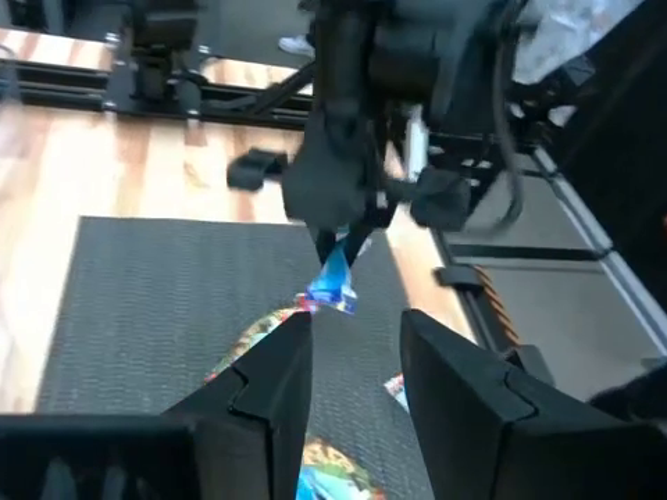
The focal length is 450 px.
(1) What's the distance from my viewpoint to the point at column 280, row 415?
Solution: 2.5 inches
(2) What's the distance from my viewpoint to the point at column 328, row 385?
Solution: 16.8 inches
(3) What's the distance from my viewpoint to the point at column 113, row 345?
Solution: 15.6 inches
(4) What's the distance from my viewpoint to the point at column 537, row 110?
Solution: 29.6 inches
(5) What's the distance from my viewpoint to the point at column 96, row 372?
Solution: 14.9 inches
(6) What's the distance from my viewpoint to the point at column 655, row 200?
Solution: 76.9 inches
